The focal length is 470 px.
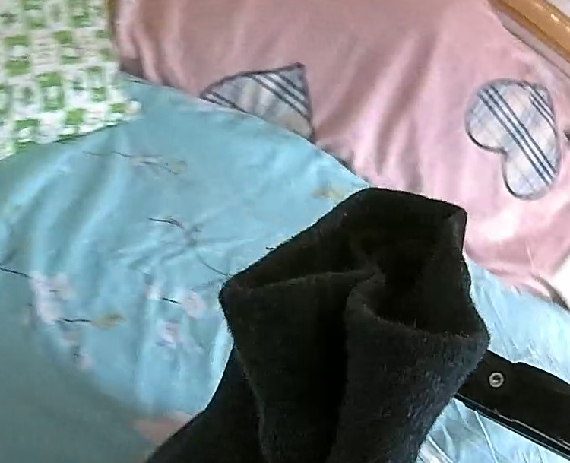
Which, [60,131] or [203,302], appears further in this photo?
[60,131]

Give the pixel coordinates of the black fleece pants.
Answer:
(356,356)

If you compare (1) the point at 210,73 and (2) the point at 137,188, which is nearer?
(2) the point at 137,188

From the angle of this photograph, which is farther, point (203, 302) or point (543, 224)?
point (543, 224)

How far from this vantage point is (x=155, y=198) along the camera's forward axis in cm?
49.2

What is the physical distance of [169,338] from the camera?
34.9cm

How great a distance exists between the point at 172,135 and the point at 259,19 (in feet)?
0.653

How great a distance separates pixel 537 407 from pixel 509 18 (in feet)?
2.833

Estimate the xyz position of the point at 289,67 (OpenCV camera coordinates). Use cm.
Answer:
(0.3, -23.3, 63.4)

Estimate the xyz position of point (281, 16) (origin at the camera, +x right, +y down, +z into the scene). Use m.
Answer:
(-0.009, -0.299, 0.599)

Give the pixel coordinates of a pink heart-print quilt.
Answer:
[371, 52]

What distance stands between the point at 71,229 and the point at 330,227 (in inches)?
13.69

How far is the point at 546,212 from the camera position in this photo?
2.308 feet

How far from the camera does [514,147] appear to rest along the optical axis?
669mm

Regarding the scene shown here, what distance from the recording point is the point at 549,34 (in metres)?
0.746

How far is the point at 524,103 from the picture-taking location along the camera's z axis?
2.154ft

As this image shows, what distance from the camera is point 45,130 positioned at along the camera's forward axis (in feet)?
1.564

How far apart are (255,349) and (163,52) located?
642mm

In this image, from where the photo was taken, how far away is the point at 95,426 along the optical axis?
257 mm
